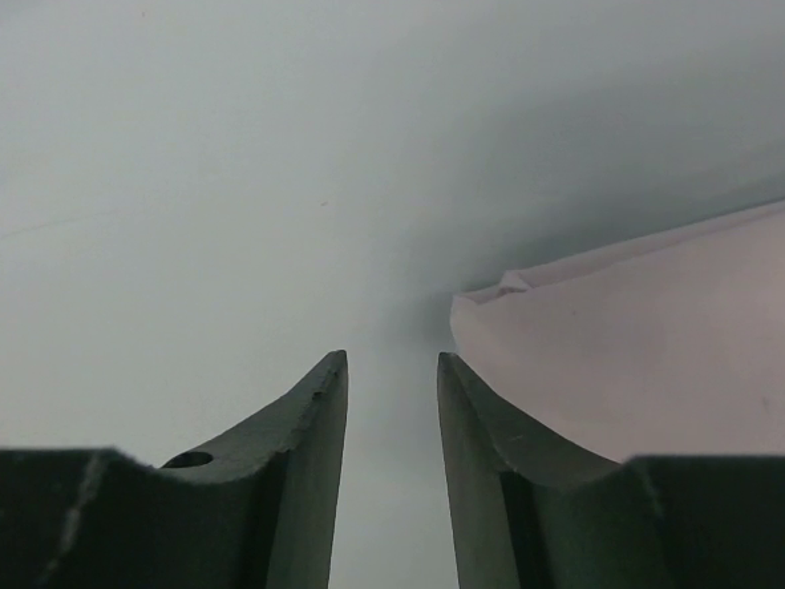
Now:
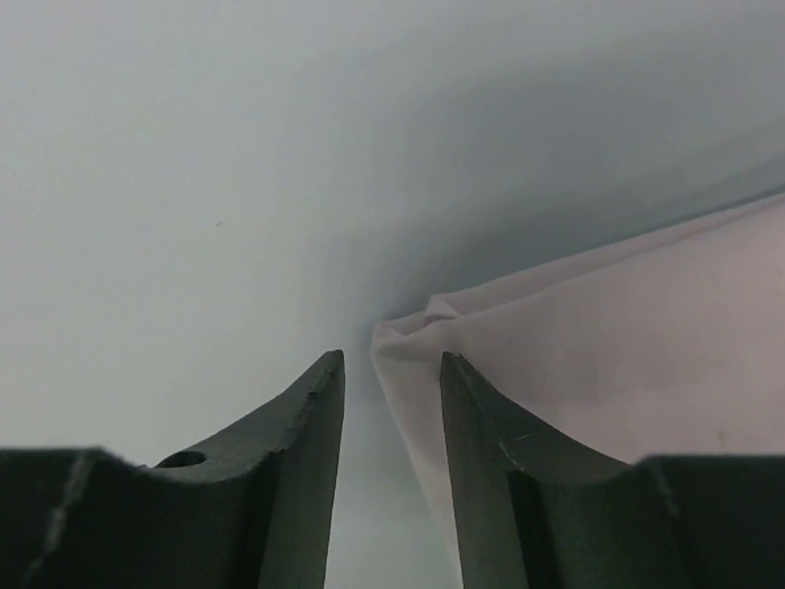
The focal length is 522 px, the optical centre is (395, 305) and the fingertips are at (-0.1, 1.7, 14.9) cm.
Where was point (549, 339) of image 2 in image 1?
[604, 311]
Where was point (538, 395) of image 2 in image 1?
[592, 360]
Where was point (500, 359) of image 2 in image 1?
[562, 329]
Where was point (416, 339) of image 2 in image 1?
[488, 309]
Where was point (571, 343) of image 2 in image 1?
[623, 315]
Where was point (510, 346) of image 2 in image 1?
[573, 317]
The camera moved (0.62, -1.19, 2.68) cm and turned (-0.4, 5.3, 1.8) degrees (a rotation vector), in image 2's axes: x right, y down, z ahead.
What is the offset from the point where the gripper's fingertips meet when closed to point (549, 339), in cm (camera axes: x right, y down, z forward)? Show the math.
In image 1: (604, 311)
Lens distortion: small
With the camera's turn undone = (604, 311) rotated by (0.4, -5.3, -1.8) degrees = (550, 302)
Disparity in y = 302 - 339 = -37 px
Pixels from centre = 302 - 305 = -3 px
Depth = (focal length × move down - pixels from centre × move ahead) / disparity = (522 × (-1.19) - (-3) × 2.68) / (-37) = (-621.18 - (-8.04)) / (-37) = -613.14 / (-37) = 16.6 cm
Right of the camera = (x - centre x) × depth / focal length = (549 - 395) × 16.6 / 522 = 4.9 cm
Down from the camera = (y - centre y) × depth / focal length = (339 - 305) × 16.6 / 522 = 1.1 cm
From the fingertips = (right, down, depth) - fingertips = (4.9, 1.1, 16.6) - (-0.1, 1.7, 14.9) = (5.0, -0.6, 1.7) cm
Between the fingers? no
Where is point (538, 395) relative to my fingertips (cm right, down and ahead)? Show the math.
In image 1: (592, 360)
Lens distortion: small
With the camera's turn undone = (592, 360) rotated by (0.4, -5.3, -1.8) degrees = (540, 349)
Disparity in y = 349 - 395 = -46 px
Pixels from centre = 349 - 305 = 44 px
Depth = (focal length × move down - pixels from centre × move ahead) / disparity = (522 × (-1.19) - 44 × 2.68) / (-46) = (-621.18 - 117.92) / (-46) = -739.1 / (-46) = 16.1 cm
Right of the camera = (x - centre x) × depth / focal length = (538 - 395) × 16.1 / 522 = 4.4 cm
Down from the camera = (y - centre y) × depth / focal length = (395 - 305) × 16.1 / 522 = 2.8 cm
From the fingertips = (right, down, depth) - fingertips = (4.4, 2.8, 16.1) - (-0.1, 1.7, 14.9) = (4.5, 1.1, 1.2) cm
Between the fingers? maybe
